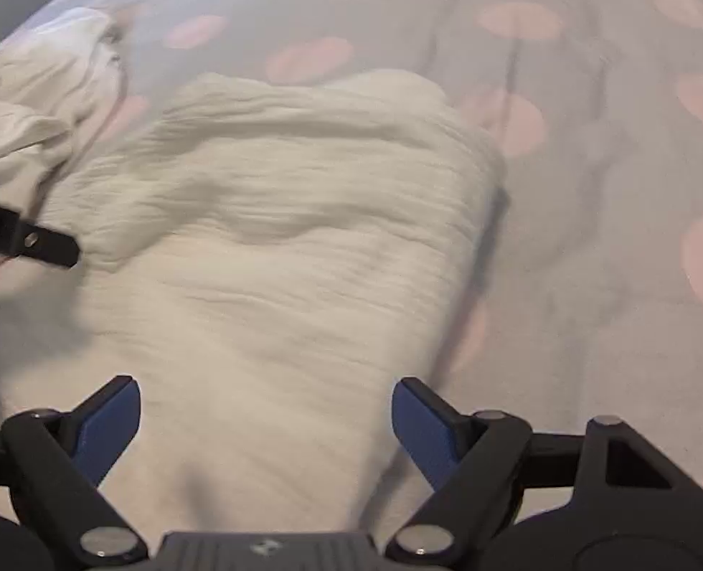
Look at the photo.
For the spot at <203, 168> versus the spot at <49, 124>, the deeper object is the spot at <49, 124>.
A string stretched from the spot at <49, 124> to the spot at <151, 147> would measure 19 cm.
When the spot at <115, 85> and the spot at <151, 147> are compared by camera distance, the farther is the spot at <115, 85>.
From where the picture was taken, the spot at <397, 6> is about 45 cm away.
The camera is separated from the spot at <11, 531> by 5 cm.
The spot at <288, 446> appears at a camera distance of 20 cm.
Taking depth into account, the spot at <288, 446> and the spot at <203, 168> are 15 cm apart.
